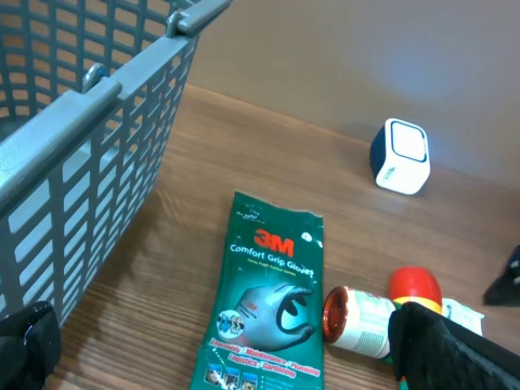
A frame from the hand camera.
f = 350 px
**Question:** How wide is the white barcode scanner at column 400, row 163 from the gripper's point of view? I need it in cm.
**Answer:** 10.8 cm

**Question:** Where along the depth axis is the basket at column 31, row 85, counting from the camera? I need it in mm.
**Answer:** 463 mm

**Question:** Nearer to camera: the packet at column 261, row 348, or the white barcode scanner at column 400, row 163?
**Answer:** the packet

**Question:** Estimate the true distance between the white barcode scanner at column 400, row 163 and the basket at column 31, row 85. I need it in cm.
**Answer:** 59.2 cm

